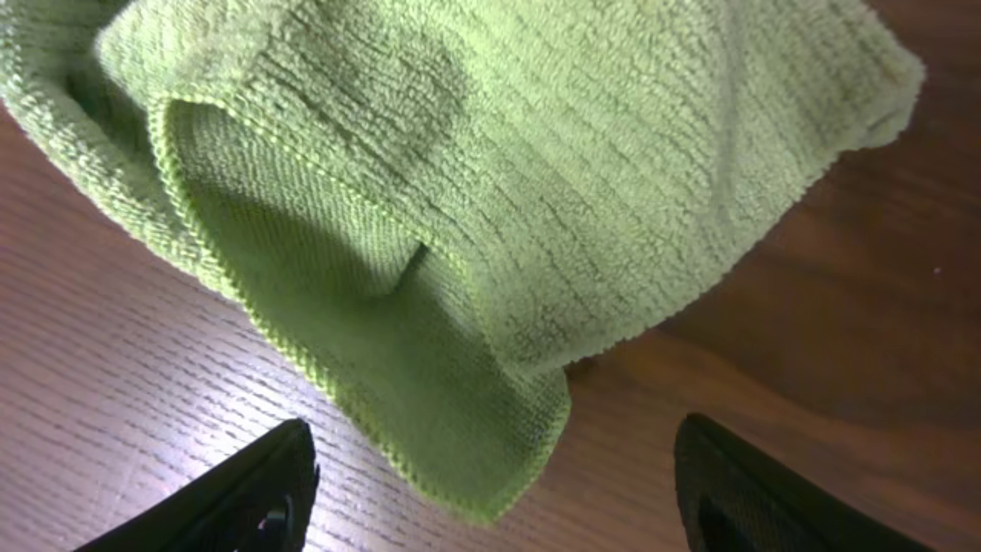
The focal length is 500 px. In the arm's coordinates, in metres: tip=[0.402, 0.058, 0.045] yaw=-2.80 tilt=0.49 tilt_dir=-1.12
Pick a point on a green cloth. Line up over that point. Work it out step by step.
Green cloth: pixel (465, 178)
Spot straight below the gripper: (492, 421)
Error right in the picture ≈ -0.006 m
Error up in the picture ≈ 0.058 m
Picture right, in the arm's axes = (cos(yaw), sin(yaw)) = (cos(-2.80), sin(-2.80)) = (-0.942, -0.335)
Picture up, in the arm's axes = (-sin(yaw), cos(yaw)) = (0.335, -0.942)
Move = error right × picture right + error up × picture up = -0.006 × (-0.942, -0.335) + 0.058 × (0.335, -0.942) = (0.025, -0.053) m
Goal = tip + move = (0.402, 0.058) + (0.025, -0.053) = (0.427, 0.005) m
Length of the move = √(0.025² + (-0.053)²) = 0.059 m
Lined up to begin with (within 0.02 m)? 0.059 ≥ 0.02, so no
